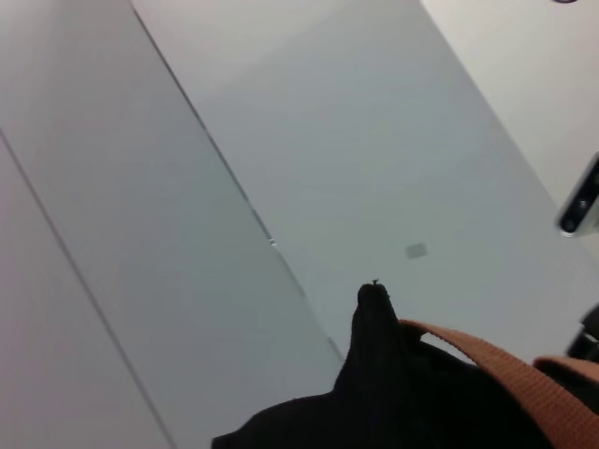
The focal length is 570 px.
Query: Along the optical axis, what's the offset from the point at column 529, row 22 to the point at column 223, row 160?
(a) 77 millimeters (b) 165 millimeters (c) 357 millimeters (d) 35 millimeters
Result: (b) 165 millimeters
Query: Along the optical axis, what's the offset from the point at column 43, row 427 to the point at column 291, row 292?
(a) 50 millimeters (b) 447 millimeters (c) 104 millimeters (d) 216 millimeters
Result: (b) 447 millimeters
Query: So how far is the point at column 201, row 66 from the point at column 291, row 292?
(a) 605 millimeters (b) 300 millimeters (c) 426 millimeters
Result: (c) 426 millimeters
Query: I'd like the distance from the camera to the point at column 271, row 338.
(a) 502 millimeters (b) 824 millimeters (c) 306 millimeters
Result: (b) 824 millimeters
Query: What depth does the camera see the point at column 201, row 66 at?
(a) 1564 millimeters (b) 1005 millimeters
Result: (b) 1005 millimeters
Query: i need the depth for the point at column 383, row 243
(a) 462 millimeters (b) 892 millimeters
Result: (b) 892 millimeters
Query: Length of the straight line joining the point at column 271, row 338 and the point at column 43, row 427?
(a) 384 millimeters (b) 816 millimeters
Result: (a) 384 millimeters
